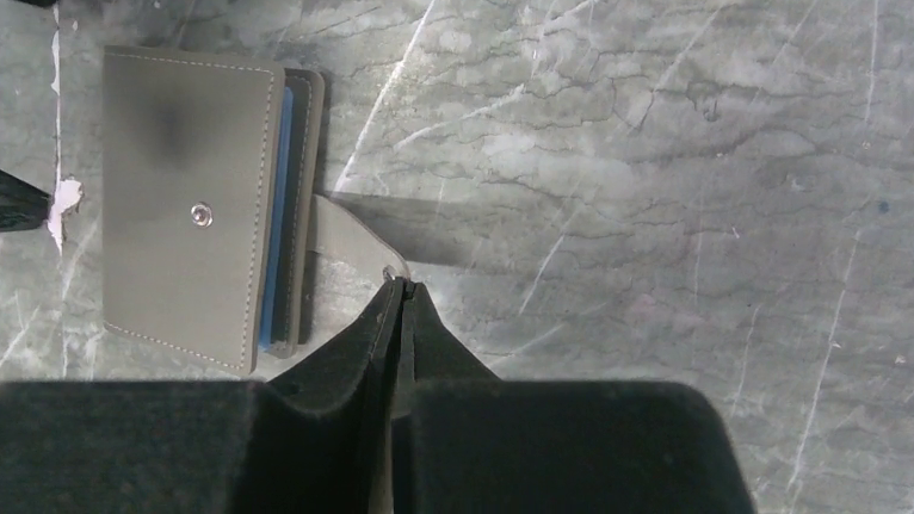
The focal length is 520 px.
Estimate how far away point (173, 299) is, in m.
0.183
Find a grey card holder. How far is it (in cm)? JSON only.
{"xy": [215, 218], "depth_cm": 17.2}
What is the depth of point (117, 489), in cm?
2.9
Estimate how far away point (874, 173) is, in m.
0.150
